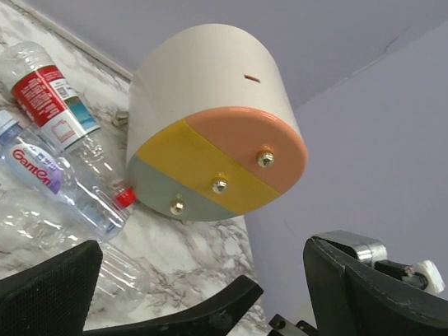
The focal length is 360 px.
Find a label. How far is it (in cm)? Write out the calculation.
Location: (49, 99)
Edge pixels: (29, 74), (78, 139)
Size in pixels = sqrt((78 - 29)**2 + (139 - 74)**2) = 81 px
Real size ~ 8.9 cm
Distance from the camera = focal length * real size / size in pixels = 360 * 8.9 / 81 = 39.6 cm
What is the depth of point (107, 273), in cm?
44.7
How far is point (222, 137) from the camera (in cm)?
41.7
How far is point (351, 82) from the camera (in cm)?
78.7
